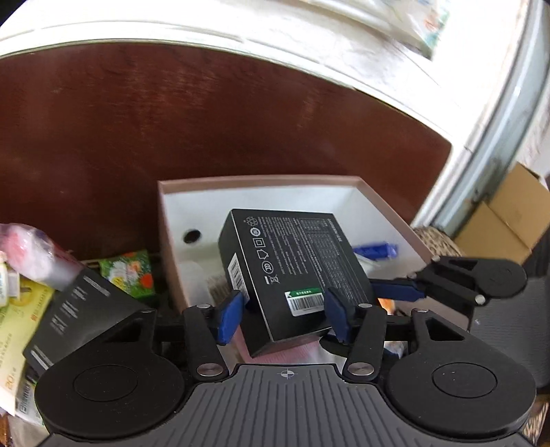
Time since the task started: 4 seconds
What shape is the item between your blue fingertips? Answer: It is a rectangular box shape with flat sides.
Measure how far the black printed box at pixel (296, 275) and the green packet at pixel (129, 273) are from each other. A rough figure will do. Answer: Roughly 19 centimeters
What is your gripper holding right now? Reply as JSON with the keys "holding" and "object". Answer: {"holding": true, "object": "black box"}
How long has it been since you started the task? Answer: 4 seconds
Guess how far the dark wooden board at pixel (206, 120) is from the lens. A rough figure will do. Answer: Roughly 21 centimeters
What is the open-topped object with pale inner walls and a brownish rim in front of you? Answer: It is an open container with some items inside.
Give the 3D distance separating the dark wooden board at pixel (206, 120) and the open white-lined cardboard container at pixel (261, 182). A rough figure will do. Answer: Roughly 9 centimeters
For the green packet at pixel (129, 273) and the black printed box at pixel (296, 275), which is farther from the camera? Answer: The green packet
